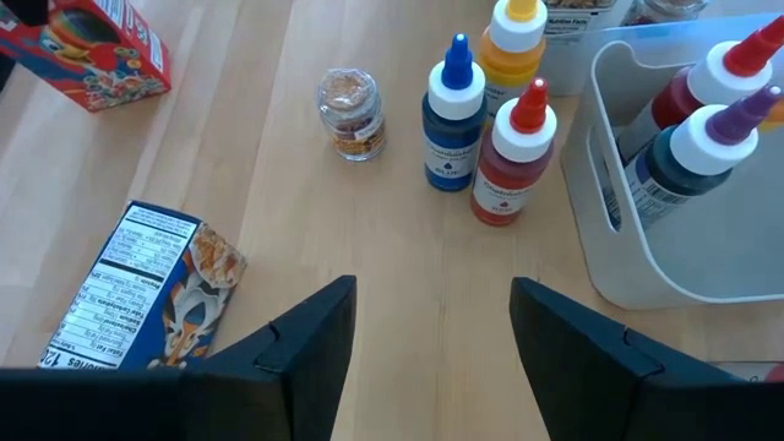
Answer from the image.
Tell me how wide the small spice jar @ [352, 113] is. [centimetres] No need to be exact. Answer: 4
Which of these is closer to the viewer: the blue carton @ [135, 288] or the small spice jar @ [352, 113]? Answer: blue carton
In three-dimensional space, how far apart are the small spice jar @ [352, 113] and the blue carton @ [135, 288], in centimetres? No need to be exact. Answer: 15
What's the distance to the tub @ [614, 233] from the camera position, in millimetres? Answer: 199
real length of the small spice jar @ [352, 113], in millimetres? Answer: 61
